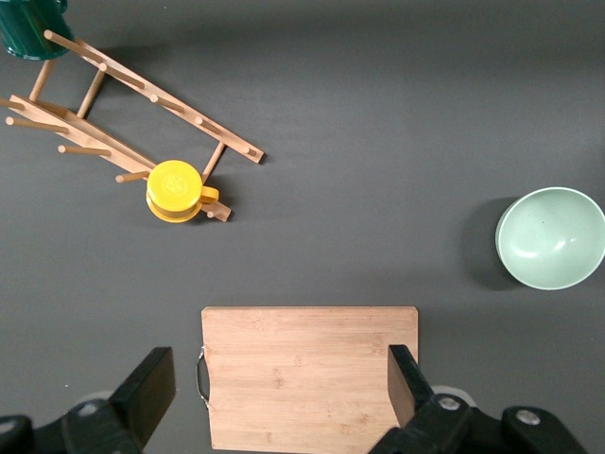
**how far past the spot at (57, 129) is the spot at (487, 386), depth-wise
Tell me briefly.**
Roughly 8.6 centimeters.

**What's the 3D distance the spot at (487, 386) to the cutting board at (312, 370)? Tell me briefly.**
I get 26.7 centimeters.

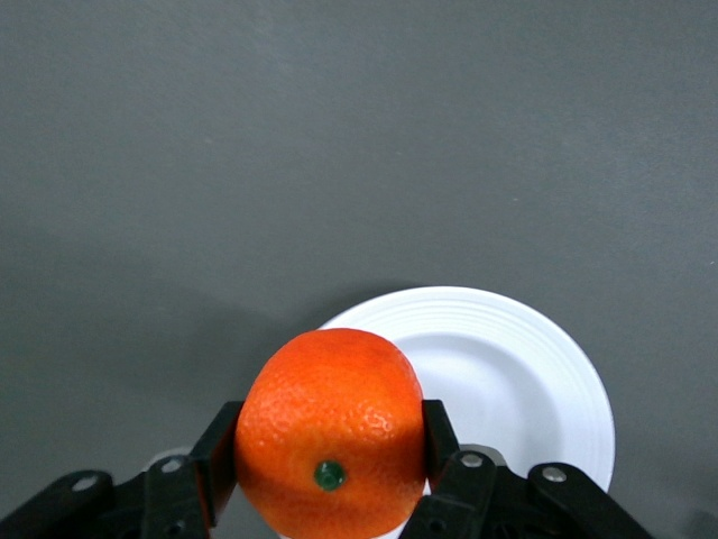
**how far past the orange at (331, 442) is the plate at (511, 376), depth-wise
Tell me briefly.**
Roughly 14.9 centimeters.

**What's the 3D distance the orange at (331, 442) to the plate at (511, 376)? Tell me briefly.**
I get 18.2 centimeters.

